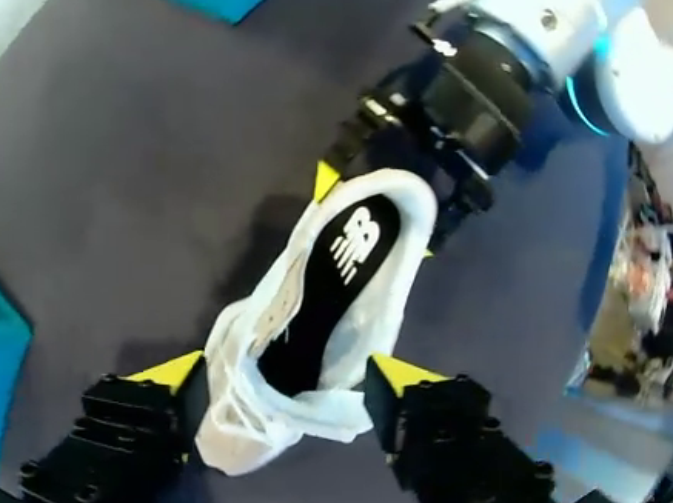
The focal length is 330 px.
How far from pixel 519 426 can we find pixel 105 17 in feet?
2.529

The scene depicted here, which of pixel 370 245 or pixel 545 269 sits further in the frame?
pixel 545 269

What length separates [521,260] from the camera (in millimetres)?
351

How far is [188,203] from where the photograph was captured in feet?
0.907

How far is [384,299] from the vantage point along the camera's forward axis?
0.238 meters

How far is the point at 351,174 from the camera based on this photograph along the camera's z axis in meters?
0.309

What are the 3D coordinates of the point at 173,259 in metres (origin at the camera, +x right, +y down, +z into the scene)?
(-0.149, 0.009, 0.272)

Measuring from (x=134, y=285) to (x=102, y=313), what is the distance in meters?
0.049

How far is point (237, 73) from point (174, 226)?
0.171m

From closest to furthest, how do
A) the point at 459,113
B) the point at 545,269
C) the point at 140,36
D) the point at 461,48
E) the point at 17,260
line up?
the point at 459,113
the point at 461,48
the point at 17,260
the point at 140,36
the point at 545,269

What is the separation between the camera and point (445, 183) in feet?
1.085

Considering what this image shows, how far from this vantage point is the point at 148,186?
268mm

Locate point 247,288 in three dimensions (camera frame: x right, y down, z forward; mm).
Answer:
(-80, 34, 286)

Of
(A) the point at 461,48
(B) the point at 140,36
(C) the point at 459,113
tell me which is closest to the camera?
(C) the point at 459,113

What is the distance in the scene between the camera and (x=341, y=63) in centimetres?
31.1

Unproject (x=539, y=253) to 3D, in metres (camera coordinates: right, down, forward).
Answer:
(0.262, 0.006, 0.359)

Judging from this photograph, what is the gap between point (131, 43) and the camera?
0.260 m

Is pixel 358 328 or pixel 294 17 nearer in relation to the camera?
pixel 358 328

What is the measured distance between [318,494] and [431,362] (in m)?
0.197

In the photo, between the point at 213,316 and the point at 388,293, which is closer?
the point at 388,293

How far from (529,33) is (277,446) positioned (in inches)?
13.51

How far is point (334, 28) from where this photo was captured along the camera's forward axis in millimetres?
311

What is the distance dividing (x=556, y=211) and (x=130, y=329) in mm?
525
